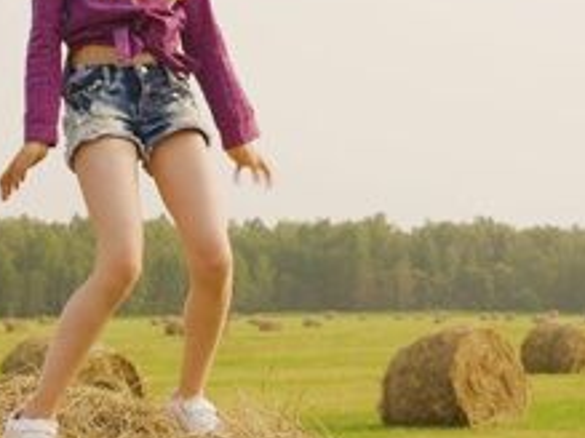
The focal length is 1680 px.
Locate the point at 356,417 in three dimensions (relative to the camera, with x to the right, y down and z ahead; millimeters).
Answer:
(976, 3015, 25648)

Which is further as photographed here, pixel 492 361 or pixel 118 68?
pixel 492 361

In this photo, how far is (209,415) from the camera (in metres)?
6.56

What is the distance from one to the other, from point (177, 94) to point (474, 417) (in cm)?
1817

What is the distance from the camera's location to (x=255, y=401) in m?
7.04

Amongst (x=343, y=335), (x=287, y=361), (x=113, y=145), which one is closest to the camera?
(x=113, y=145)

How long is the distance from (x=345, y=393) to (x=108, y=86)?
24494 mm

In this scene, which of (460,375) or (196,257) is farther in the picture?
(460,375)

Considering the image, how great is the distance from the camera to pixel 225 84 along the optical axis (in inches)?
270

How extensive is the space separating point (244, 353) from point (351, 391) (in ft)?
56.8

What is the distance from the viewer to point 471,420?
946 inches

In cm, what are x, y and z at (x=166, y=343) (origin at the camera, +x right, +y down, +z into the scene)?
(-406, 401, 5483)

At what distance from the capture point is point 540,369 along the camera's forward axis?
38.9 metres

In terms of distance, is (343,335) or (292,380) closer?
(292,380)

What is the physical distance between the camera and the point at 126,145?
6.30 m

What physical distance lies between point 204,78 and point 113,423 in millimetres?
1428

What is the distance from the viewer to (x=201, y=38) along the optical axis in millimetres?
6809

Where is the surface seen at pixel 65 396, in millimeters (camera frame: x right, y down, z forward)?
(-914, 714, 6849)

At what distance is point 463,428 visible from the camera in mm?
23864

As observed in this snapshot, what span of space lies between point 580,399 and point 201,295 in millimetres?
23480

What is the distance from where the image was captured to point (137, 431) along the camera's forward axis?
6535mm

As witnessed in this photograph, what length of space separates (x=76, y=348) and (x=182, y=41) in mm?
1329

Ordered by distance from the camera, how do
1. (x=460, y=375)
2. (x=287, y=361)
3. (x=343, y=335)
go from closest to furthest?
(x=460, y=375) → (x=287, y=361) → (x=343, y=335)
